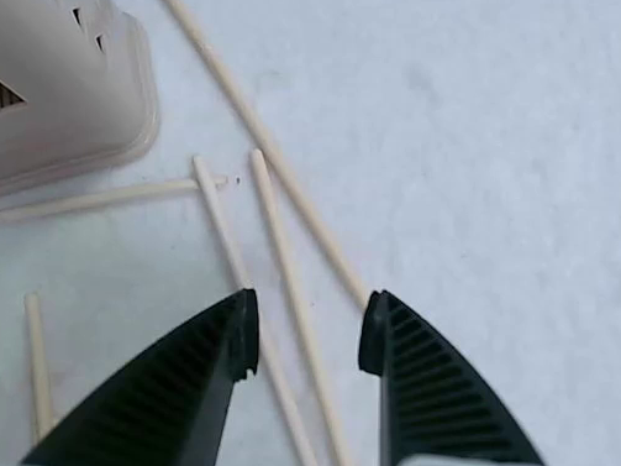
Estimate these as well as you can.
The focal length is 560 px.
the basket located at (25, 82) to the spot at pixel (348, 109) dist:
5in
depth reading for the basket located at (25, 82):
7in
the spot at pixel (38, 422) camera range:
8in
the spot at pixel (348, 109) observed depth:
9in
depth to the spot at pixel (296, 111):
9in
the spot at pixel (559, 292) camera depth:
8in
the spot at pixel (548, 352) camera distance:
8in
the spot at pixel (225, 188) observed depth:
9in
